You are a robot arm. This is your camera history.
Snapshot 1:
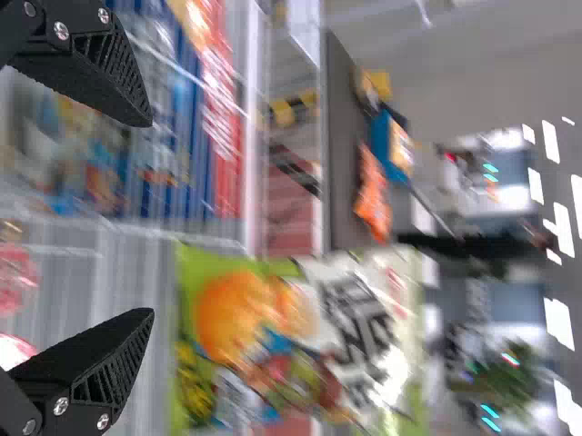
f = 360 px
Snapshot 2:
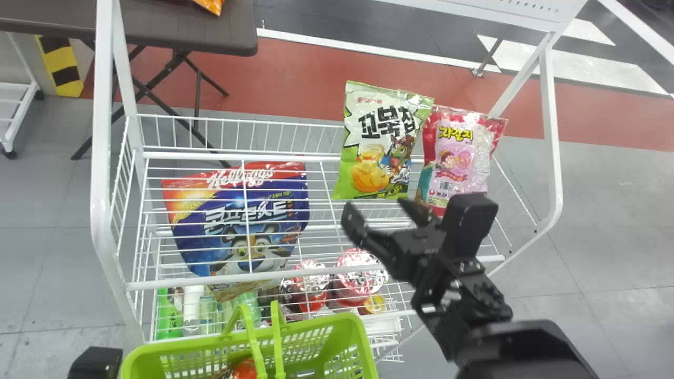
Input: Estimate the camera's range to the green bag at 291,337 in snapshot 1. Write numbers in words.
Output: Two hundred eighty-five millimetres
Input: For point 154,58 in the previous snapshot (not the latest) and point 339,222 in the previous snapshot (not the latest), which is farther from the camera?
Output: Point 339,222 in the previous snapshot (not the latest)
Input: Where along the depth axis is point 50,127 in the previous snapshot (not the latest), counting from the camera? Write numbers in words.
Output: Three hundred eighty-seven millimetres
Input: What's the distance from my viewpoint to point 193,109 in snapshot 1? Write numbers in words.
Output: Three hundred ninety-three millimetres
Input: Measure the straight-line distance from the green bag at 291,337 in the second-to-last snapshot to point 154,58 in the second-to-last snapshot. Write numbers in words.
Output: Three hundred fourteen millimetres
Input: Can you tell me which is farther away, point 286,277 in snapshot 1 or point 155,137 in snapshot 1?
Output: Point 155,137 in snapshot 1
